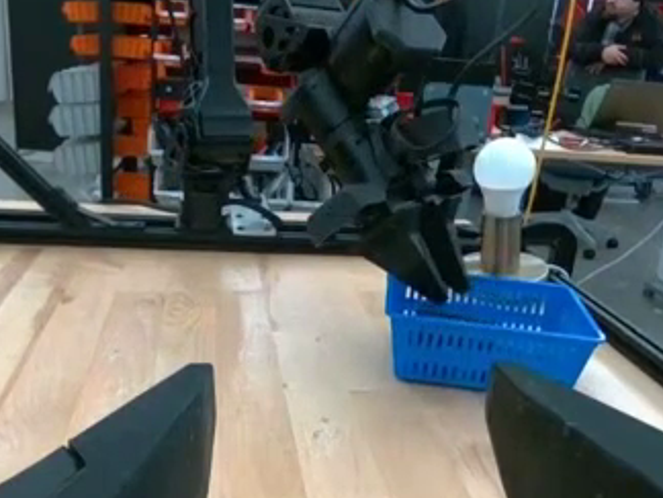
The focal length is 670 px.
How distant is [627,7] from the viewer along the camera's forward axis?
117.29 inches

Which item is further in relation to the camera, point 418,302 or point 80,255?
point 80,255

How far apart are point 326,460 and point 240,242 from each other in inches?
15.57

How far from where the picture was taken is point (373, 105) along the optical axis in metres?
0.52

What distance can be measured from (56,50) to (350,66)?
12.456 feet

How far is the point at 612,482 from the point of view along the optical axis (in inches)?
2.89

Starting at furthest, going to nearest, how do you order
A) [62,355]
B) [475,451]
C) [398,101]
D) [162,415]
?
[398,101] → [62,355] → [475,451] → [162,415]

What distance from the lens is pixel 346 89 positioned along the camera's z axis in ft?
1.67

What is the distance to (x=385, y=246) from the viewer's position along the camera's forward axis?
0.50 metres

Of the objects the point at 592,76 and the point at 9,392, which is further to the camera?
the point at 592,76

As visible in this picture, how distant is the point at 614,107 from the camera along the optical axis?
8.831ft

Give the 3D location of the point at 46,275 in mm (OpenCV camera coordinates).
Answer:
(-277, 26, 625)

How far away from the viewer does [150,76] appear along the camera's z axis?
9.193 ft

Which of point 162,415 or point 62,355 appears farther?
point 62,355

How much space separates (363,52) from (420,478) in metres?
0.29

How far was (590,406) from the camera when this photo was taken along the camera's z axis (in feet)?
0.29

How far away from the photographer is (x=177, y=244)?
29.00 inches

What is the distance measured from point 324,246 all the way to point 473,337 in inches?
12.79

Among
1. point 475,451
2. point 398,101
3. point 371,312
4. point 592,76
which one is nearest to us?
point 475,451

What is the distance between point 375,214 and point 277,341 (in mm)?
134

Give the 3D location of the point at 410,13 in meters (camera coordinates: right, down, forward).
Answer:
(0.055, -0.166, 0.484)

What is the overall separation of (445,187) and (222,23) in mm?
306

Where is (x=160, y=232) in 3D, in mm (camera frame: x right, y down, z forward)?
(-191, -18, 730)
